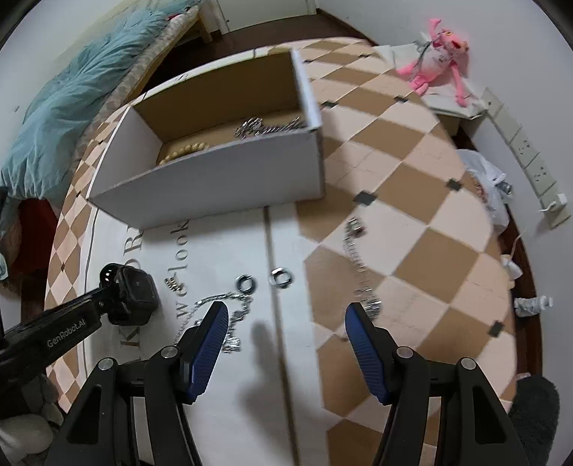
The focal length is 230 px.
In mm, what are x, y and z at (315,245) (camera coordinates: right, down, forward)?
(20, 9, 159)

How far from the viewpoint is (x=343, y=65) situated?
0.247 metres

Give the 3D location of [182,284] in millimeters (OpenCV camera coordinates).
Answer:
(-82, 40, 166)

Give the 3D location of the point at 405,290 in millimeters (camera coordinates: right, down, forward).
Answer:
(79, 37, 136)

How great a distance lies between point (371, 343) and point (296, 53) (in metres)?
0.205

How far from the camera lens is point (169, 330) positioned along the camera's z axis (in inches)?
6.02

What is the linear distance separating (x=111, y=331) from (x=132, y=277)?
7.6 centimetres

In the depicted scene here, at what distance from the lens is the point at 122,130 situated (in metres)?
0.169

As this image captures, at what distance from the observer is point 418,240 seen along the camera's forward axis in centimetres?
14.7

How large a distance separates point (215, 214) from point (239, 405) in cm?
14.8

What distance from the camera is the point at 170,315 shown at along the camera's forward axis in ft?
0.518

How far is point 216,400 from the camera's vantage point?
0.127 m

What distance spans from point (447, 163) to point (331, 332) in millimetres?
174

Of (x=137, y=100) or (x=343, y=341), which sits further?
(x=137, y=100)

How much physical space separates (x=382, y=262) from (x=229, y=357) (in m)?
0.123

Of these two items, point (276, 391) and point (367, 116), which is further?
point (367, 116)

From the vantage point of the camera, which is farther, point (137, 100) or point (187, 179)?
point (137, 100)

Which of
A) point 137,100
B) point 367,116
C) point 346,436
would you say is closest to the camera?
point 346,436

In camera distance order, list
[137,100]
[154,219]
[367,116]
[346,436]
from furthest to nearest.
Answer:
1. [137,100]
2. [367,116]
3. [154,219]
4. [346,436]

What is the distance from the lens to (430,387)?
2.26 inches

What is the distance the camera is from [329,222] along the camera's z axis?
0.539ft

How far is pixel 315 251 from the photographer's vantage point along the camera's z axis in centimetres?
15.8

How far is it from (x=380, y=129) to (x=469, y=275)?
149mm
